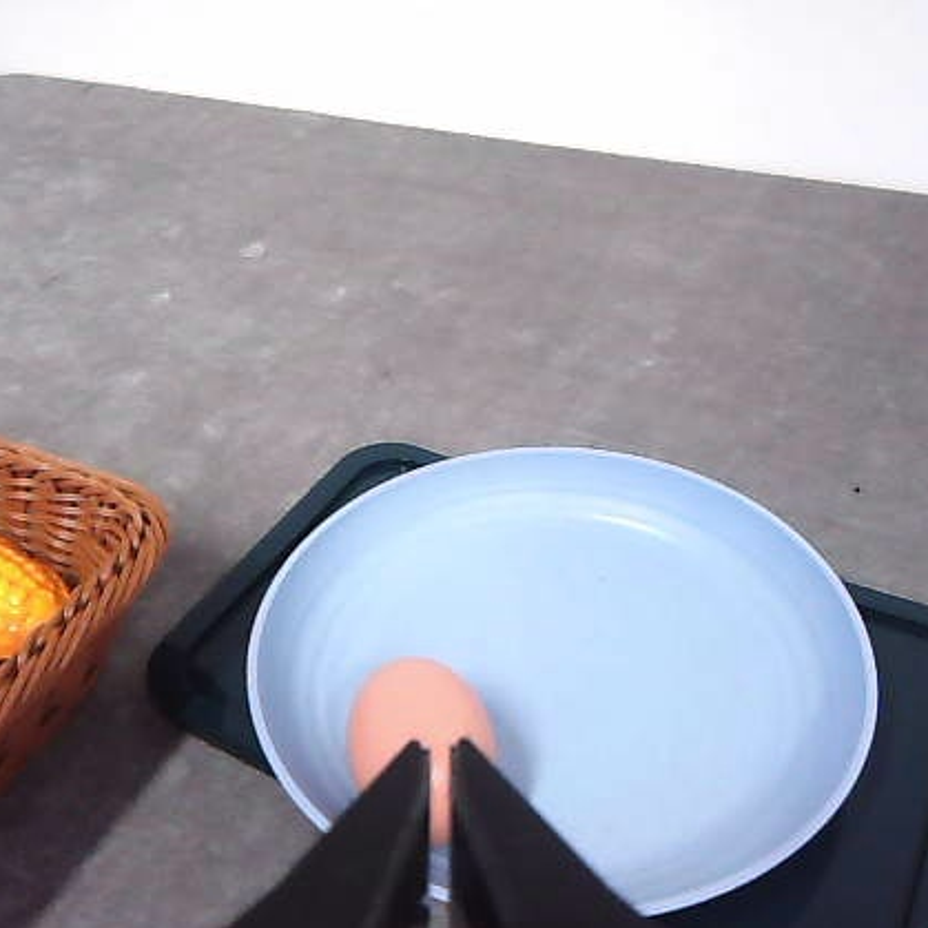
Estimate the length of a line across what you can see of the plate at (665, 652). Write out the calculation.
True size ~ 19.6 cm
Edge pixels: (270, 586), (870, 745)
Size in pixels = sqrt((870 - 270)**2 + (745 - 586)**2) = 621 px
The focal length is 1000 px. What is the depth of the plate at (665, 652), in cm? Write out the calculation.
Depth = focal length * true size / size in pixels = 1000 * 19.6 / 621 = 31.6 cm
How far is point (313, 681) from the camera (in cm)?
33.8
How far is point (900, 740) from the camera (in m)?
0.32
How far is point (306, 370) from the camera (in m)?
0.50
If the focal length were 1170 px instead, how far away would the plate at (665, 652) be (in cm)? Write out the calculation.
Depth = focal length * true size / size in pixels = 1170 * 19.6 / 621 = 36.9 cm
